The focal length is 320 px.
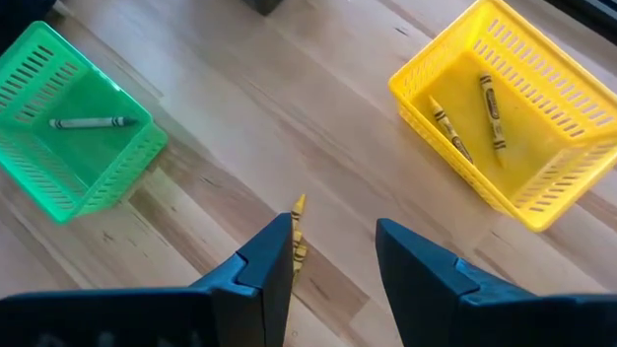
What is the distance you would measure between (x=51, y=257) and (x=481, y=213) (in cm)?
40.4

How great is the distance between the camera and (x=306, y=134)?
0.996ft

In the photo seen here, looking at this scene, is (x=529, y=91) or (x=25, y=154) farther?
(x=25, y=154)

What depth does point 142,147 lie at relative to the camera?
0.276 meters

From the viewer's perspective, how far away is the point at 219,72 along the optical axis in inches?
12.67

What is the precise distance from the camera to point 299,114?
0.307 m

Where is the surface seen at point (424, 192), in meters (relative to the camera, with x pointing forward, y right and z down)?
(0.285, 0.104, 0.017)

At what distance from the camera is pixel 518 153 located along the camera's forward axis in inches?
10.93

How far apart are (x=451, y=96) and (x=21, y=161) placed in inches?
15.36

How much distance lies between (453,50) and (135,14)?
1.066ft

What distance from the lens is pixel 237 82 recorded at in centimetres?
31.8

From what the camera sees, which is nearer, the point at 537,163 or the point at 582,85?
the point at 582,85

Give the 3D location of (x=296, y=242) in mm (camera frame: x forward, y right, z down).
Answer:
(284, -11, 62)

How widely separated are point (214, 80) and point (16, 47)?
169mm

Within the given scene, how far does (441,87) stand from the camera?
293 millimetres

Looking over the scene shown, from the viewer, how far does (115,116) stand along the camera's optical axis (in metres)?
0.322

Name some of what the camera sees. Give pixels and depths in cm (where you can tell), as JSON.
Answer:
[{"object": "green bin", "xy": [70, 125], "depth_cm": 32.0}, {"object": "yellow bin", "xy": [514, 115], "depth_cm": 28.2}, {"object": "yellow crayon", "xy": [299, 234]}]

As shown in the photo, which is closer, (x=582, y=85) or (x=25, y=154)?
(x=582, y=85)
